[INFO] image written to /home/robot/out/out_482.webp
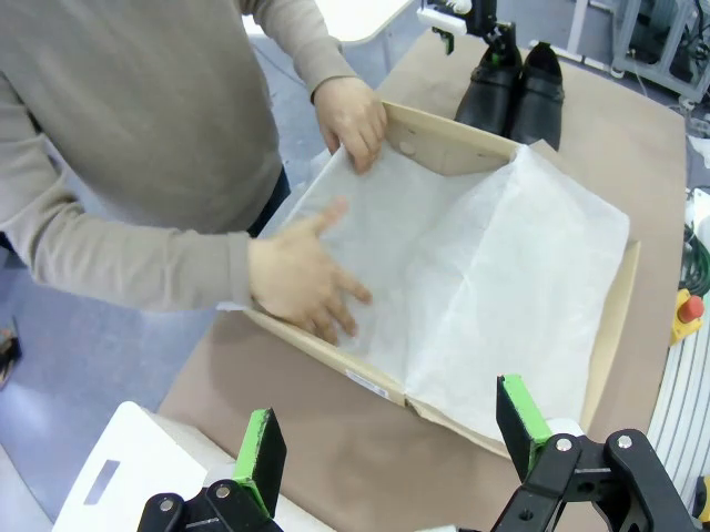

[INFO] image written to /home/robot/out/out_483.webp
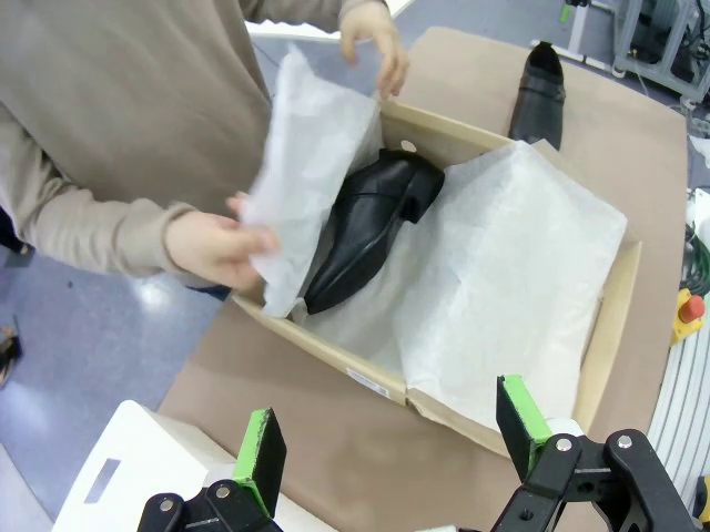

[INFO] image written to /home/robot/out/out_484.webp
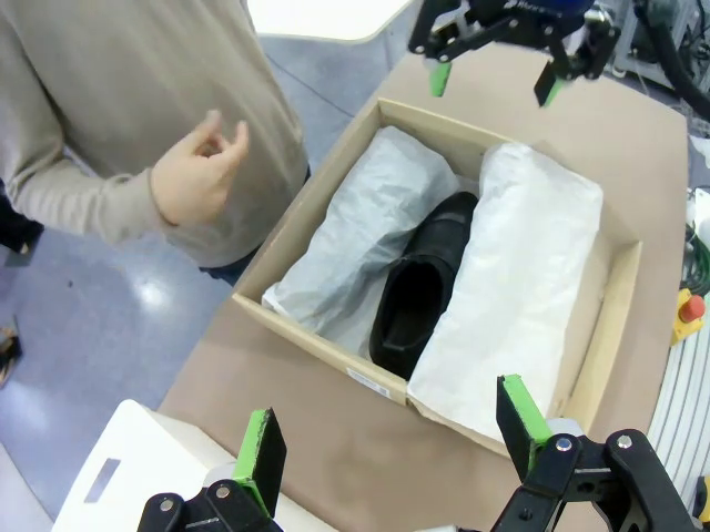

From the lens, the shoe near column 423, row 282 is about 0.476 m away.
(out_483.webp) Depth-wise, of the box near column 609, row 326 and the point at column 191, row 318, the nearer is the box near column 609, row 326.
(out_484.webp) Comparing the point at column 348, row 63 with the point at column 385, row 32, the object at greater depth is the point at column 348, row 63.
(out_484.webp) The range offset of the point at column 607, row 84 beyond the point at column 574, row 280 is 0.191 m.
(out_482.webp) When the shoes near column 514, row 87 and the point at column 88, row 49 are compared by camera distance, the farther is the shoes near column 514, row 87.
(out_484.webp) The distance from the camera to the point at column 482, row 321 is 0.391 m.
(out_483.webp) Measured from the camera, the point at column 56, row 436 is 1.515 m away.
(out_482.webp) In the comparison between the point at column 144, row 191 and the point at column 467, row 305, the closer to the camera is the point at column 467, row 305.
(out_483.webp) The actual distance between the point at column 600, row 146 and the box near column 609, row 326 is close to 0.333 m.
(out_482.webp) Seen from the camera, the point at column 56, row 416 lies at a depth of 1.559 m.
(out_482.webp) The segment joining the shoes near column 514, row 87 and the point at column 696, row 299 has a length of 0.460 m.
